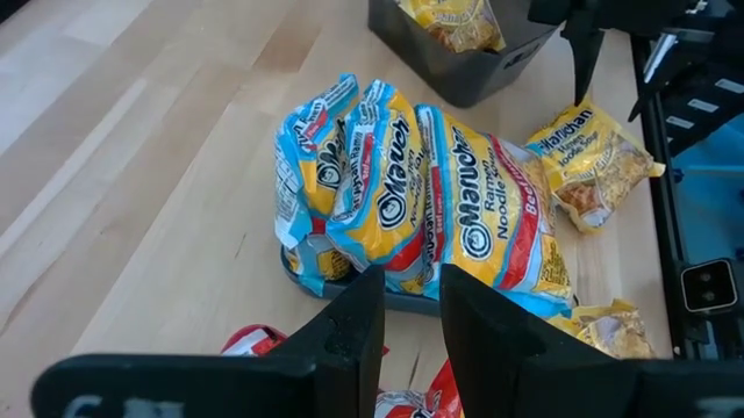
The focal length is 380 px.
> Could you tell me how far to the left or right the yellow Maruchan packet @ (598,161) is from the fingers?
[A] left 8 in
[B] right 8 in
[B]
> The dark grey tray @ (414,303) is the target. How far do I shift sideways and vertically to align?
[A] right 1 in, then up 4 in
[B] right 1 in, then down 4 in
[B]
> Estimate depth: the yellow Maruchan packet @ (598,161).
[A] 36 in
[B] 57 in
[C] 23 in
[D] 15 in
[D]
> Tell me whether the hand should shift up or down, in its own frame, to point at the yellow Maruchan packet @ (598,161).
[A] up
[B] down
[B]
